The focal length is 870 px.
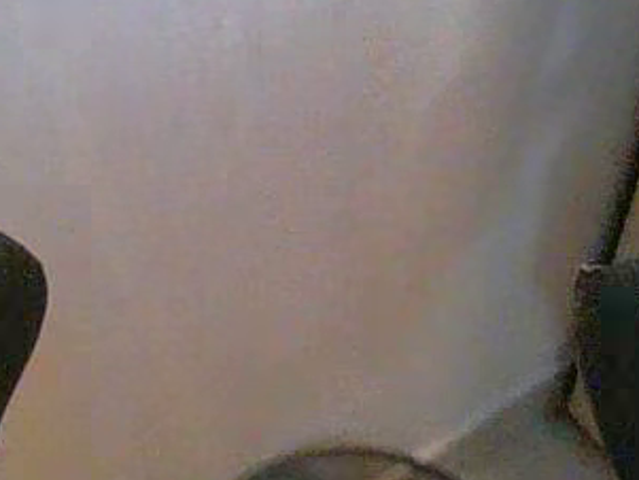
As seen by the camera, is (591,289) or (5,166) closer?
(591,289)

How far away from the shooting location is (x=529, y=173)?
22.29 inches

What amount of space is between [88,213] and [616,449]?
294 millimetres

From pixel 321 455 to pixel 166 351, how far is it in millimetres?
221

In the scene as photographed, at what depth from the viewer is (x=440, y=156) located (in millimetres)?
495

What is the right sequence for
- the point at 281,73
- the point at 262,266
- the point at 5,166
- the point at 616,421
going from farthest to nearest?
the point at 262,266 > the point at 281,73 > the point at 5,166 > the point at 616,421

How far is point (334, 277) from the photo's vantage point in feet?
1.669

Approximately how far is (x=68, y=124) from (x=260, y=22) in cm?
8.7

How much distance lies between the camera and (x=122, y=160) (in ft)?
1.140

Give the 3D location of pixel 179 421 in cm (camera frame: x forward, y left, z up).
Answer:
(50.5, 8.3, -10.6)

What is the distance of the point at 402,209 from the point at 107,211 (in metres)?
0.198

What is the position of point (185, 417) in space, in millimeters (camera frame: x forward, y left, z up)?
(505, 79, -104)

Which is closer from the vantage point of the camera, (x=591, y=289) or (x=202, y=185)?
(x=591, y=289)

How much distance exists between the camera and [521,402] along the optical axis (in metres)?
0.858

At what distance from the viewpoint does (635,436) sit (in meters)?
0.089

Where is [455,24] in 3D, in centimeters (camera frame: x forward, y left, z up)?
(42.5, -6.5, 10.5)

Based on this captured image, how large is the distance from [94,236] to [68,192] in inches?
1.29

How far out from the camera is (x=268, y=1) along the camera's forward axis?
341mm

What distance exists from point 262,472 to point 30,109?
0.378m

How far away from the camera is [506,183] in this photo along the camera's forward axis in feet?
1.831

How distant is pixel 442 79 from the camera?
0.450m

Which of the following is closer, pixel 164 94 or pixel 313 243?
pixel 164 94

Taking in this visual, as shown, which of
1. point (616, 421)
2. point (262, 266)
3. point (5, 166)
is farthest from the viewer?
point (262, 266)
